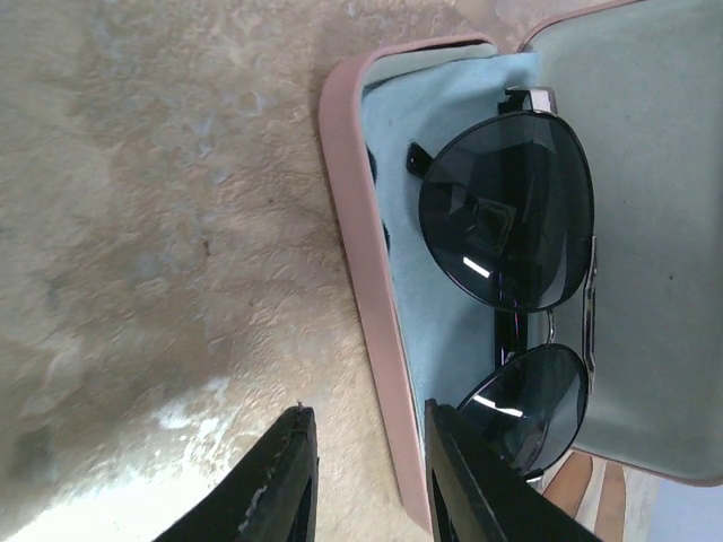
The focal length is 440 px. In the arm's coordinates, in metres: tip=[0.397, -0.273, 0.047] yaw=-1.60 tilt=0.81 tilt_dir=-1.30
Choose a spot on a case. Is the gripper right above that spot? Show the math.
Case: pixel (634, 72)
Spot straight below the gripper: (285, 382)
Error right in the picture ≈ 0.094 m
Error up in the picture ≈ 0.081 m
Picture right, in the arm's axes = (cos(yaw), sin(yaw)) = (cos(-1.60), sin(-1.60)) = (-0.029, -1.000)
Picture up, in the arm's axes = (-sin(yaw), cos(yaw)) = (1.000, -0.029)
Move = error right * picture right + error up * picture up = 0.094 * (-0.029, -1.000) + 0.081 * (1.000, -0.029) = (0.078, -0.096) m
New position = tip + move = (0.397, -0.273) + (0.078, -0.096) = (0.475, -0.369) m
Length of the move = sqrt(0.078^2 + (-0.096)^2) = 0.124 m
Lined up (within 0.02 m)? 0.124 >= 0.02, so no
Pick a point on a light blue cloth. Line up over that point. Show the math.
Light blue cloth: pixel (427, 106)
Spot straight below the gripper: (285, 382)
Error right in the picture ≈ 0.047 m
Error up in the picture ≈ 0.072 m
Picture right, in the arm's axes = (cos(yaw), sin(yaw)) = (cos(-1.60), sin(-1.60)) = (-0.029, -1.000)
Picture up, in the arm's axes = (-sin(yaw), cos(yaw)) = (1.000, -0.029)
Move = error right * picture right + error up * picture up = 0.047 * (-0.029, -1.000) + 0.072 * (1.000, -0.029) = (0.071, -0.049) m
New position = tip + move = (0.397, -0.273) + (0.071, -0.049) = (0.468, -0.322) m
Length of the move = sqrt(0.071^2 + (-0.049)^2) = 0.086 m
Lined up before the move (within 0.02 m)? 0.086 >= 0.02, so no
